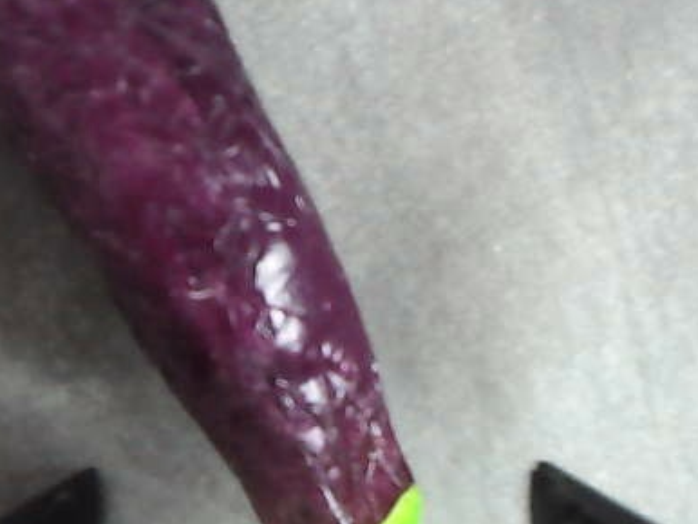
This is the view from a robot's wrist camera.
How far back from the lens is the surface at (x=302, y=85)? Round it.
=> Approx. 16 centimeters.
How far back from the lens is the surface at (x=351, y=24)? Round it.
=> Approx. 16 centimeters.
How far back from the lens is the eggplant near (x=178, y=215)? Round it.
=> Approx. 11 centimeters.
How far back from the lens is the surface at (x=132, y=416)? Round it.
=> Approx. 14 centimeters.
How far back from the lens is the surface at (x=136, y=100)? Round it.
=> Approx. 11 centimeters.
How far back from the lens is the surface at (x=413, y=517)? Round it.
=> Approx. 13 centimeters.
